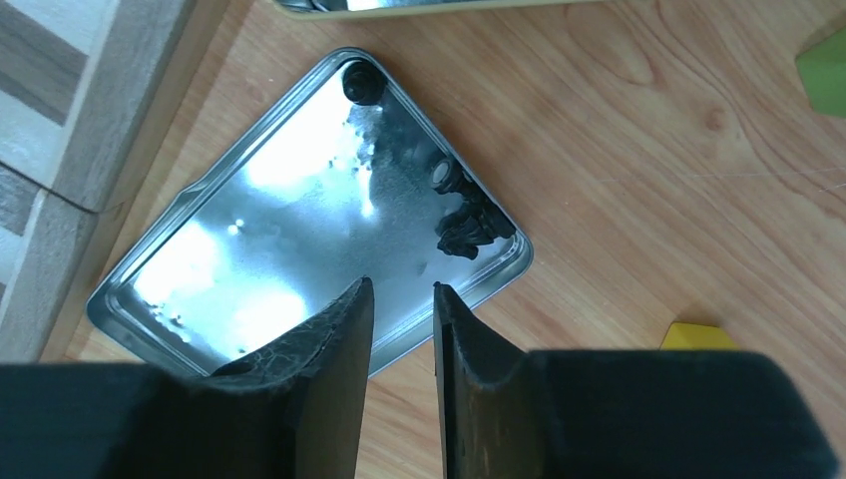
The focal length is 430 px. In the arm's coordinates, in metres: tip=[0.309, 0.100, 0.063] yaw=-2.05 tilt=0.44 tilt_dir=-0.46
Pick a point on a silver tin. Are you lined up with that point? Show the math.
Silver tin: at (312, 212)
Where the gripper would land: (408, 230)
Gap right in the image ≈ -0.043 m
Gap up in the image ≈ 0.008 m
Image right, in the arm's axes = (cos(yaw), sin(yaw)) = (cos(-2.05), sin(-2.05)) = (-0.461, -0.887)
Image up, in the arm's axes = (-sin(yaw), cos(yaw)) = (0.887, -0.461)
Move = gap right * image right + gap up * image up = -0.043 * (-0.461, -0.887) + 0.008 * (0.887, -0.461) = (0.027, 0.034) m
Goal = tip + move = (0.309, 0.100) + (0.027, 0.034) = (0.336, 0.134) m
Length of the move = sqrt(0.027^2 + 0.034^2) = 0.043 m
Lined up (within 0.02 m)? 0.043 >= 0.02, so no
